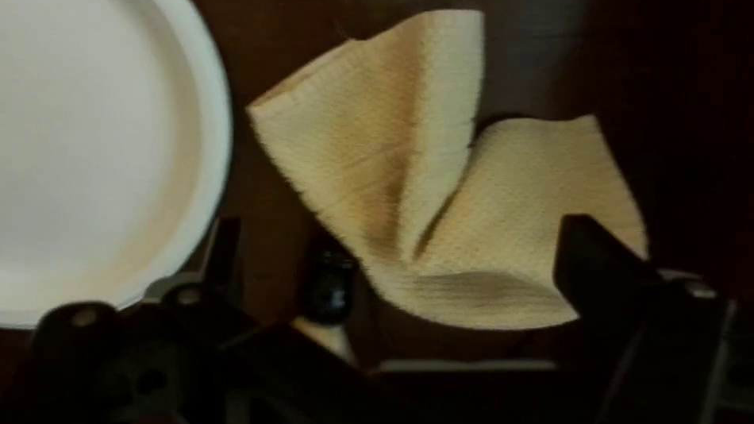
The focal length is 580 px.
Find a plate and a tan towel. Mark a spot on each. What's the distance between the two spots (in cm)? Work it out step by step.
Plate: pixel (7, 105), depth ≈ 35.0 cm
Tan towel: pixel (444, 208), depth ≈ 33.9 cm
Offset across the image ≈ 26.7 cm
Depth offset = 35.0 - 33.9 = 1.1 cm
Straight-line distance = √(offset across the image² + depth offset²) = √(26.7² + 1.1²) = 26.7 cm
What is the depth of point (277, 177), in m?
0.36
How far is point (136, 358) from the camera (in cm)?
11.1
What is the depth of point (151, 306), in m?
0.12
